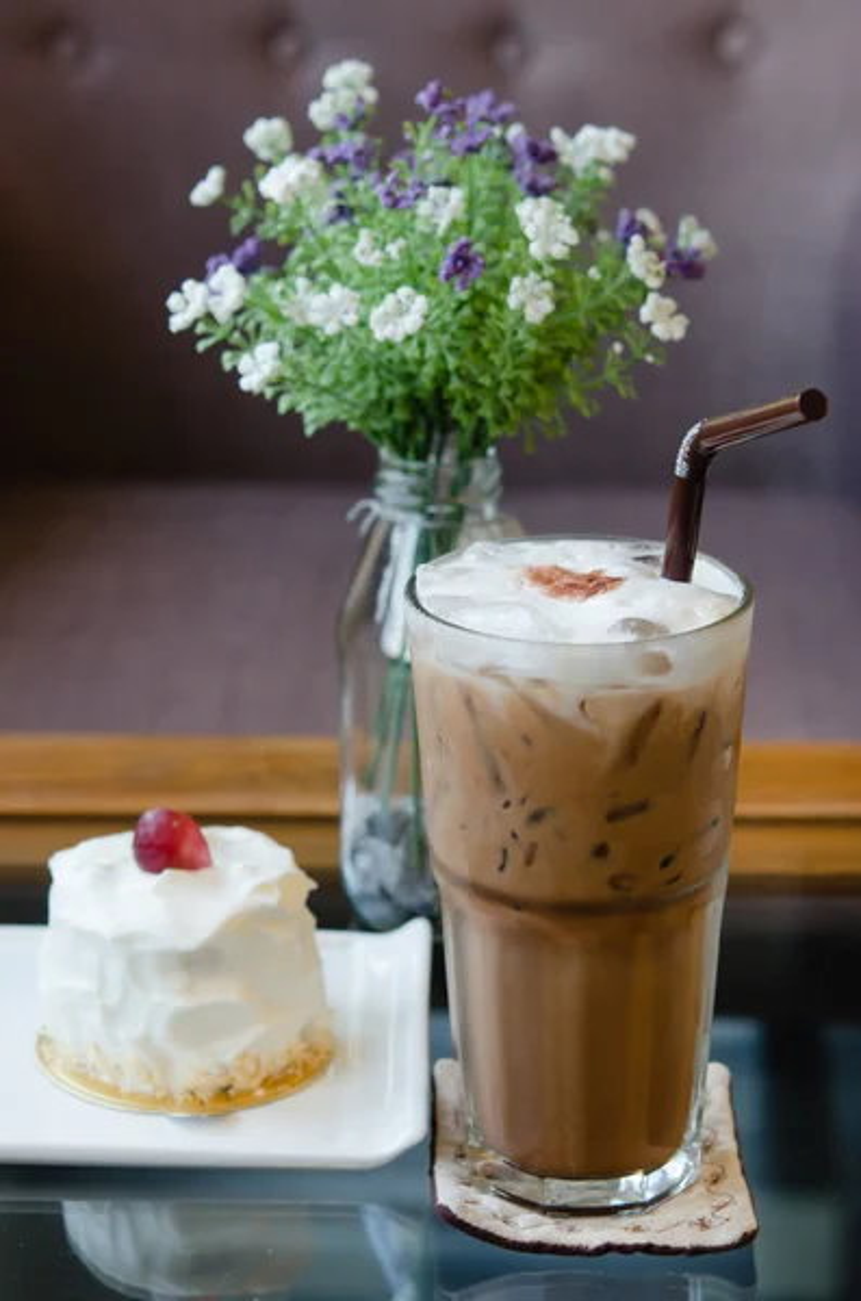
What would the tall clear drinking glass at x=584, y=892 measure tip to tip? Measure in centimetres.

16.3

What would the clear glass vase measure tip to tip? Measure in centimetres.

14.1

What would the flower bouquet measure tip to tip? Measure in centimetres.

24.1

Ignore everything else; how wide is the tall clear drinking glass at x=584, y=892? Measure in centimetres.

6.9

